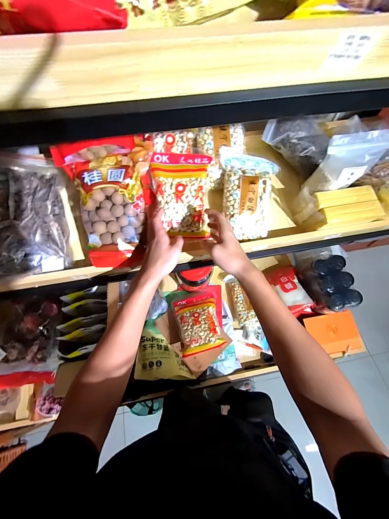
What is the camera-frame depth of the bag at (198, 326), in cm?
77.8
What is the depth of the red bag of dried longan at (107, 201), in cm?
48.9
